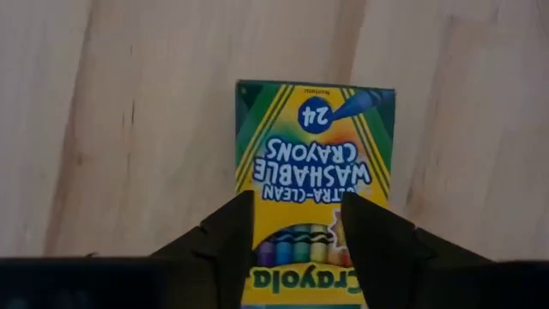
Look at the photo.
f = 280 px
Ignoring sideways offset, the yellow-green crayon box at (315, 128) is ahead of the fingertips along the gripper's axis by 20 mm.
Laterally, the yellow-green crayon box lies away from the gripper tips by 6 mm right.
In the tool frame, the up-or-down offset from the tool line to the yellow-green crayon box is 26 mm up.
